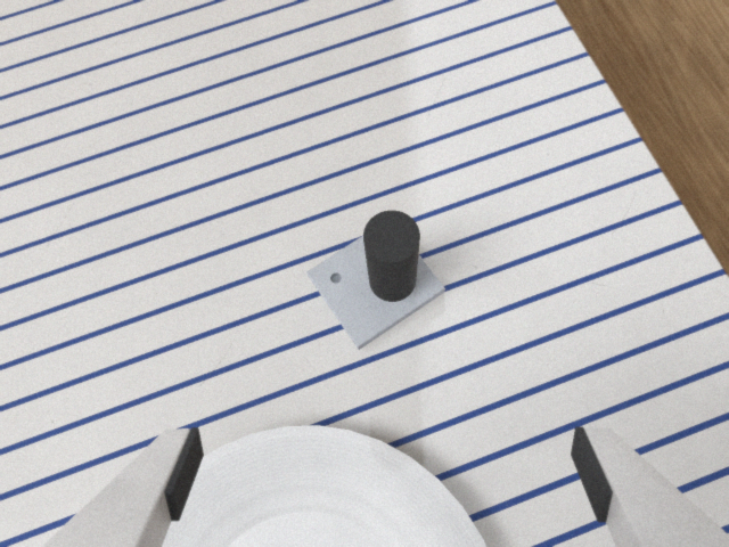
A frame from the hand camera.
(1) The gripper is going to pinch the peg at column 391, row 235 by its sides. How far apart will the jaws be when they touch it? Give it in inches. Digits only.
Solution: 1.1
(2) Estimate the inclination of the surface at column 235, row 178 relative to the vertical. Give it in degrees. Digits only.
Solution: 90
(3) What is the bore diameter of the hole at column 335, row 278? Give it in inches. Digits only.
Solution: 0.3
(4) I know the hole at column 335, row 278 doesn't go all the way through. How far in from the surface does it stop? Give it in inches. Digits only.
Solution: 0.2
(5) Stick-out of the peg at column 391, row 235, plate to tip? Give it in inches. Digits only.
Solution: 2.5
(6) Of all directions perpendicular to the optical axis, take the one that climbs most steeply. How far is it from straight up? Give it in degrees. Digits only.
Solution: 70
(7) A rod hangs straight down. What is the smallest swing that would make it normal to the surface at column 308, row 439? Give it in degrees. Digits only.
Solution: 13
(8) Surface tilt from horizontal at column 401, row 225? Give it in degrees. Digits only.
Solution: 0
